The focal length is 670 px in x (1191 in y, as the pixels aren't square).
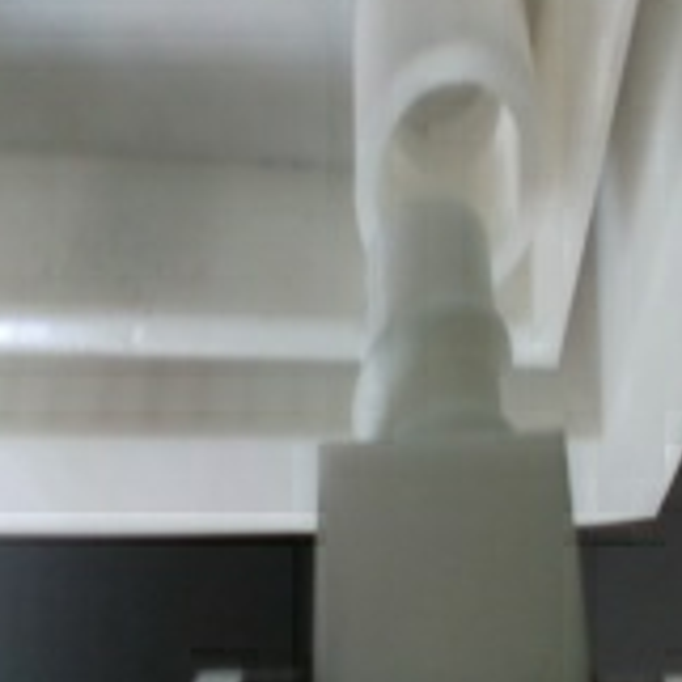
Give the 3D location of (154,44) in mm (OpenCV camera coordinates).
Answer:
(-36, -33, 137)

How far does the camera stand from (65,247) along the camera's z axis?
5.34 inches

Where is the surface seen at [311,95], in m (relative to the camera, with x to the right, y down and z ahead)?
(-0.006, -0.029, 0.141)

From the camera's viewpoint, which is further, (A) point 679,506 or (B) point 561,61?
(A) point 679,506

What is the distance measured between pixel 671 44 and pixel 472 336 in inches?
2.06

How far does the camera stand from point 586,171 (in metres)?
0.117

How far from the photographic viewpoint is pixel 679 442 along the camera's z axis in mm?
145

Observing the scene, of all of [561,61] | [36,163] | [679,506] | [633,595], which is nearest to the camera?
[561,61]

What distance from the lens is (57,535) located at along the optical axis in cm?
21.0

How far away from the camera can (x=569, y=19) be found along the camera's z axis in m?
0.118

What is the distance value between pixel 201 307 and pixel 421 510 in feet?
0.222

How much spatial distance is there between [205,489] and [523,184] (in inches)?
3.10

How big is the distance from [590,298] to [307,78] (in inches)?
2.71

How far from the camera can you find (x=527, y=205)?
0.395 feet

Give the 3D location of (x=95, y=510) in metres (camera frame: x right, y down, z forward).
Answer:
(-0.055, 0.021, 0.155)

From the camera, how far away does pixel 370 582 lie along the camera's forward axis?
0.247 feet

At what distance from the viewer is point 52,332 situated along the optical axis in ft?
0.431

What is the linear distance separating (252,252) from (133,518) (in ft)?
0.157

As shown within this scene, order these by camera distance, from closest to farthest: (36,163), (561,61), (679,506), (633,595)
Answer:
(561,61) → (36,163) → (679,506) → (633,595)

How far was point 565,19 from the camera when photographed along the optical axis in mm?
120

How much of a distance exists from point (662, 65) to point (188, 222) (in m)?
0.091

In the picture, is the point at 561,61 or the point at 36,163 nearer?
the point at 561,61

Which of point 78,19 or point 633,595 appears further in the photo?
point 633,595
